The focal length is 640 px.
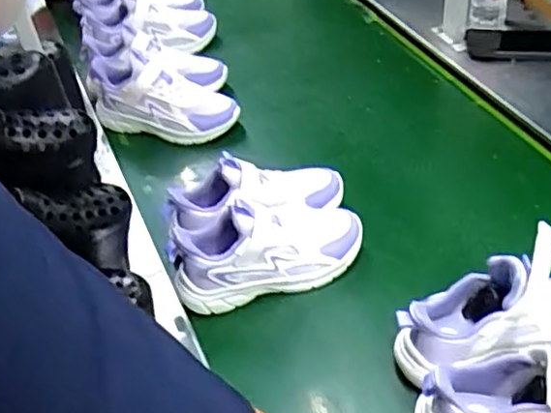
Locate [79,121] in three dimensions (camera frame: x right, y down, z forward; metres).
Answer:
(-0.212, -0.094, 0.720)

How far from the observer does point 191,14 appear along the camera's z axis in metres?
1.235

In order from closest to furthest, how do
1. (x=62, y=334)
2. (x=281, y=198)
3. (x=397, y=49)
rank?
(x=62, y=334)
(x=281, y=198)
(x=397, y=49)

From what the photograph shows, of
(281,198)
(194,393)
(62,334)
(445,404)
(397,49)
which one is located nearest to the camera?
(62,334)

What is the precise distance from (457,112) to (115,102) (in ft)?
1.777

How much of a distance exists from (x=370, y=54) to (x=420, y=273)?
552 mm

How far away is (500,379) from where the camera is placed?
1.984 feet

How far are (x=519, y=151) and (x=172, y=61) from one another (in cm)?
58.5

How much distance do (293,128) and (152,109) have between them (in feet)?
0.750

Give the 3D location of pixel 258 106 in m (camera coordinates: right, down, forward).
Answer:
(-0.029, -0.171, 1.096)

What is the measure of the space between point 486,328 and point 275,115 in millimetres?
577

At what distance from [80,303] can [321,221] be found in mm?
574

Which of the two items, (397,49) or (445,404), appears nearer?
(445,404)

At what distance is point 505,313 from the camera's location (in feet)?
1.986

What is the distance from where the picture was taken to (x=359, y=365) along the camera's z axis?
720 millimetres

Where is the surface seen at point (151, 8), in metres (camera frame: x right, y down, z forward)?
(-0.227, -0.367, 1.194)

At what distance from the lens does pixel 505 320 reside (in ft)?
2.012

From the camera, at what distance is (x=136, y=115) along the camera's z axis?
3.343 feet

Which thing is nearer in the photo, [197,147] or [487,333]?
[487,333]

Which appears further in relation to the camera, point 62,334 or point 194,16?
point 194,16

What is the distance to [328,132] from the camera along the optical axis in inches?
40.55

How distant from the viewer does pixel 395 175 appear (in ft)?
3.195

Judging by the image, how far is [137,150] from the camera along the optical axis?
1.034 metres
